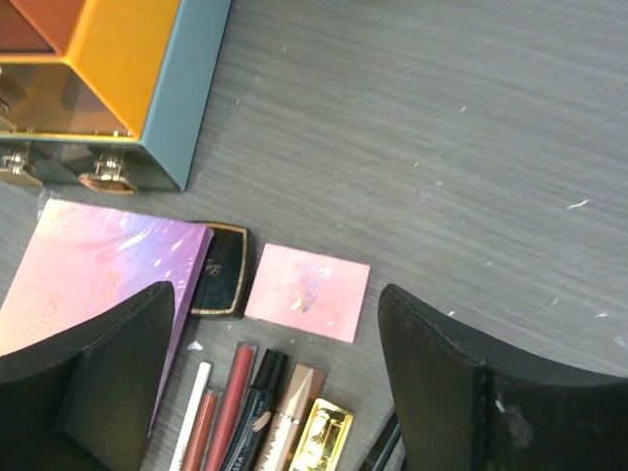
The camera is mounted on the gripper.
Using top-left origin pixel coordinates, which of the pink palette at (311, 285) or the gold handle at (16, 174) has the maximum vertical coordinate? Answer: the pink palette
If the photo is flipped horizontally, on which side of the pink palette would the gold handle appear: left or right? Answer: right
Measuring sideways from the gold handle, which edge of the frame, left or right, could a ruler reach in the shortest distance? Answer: left
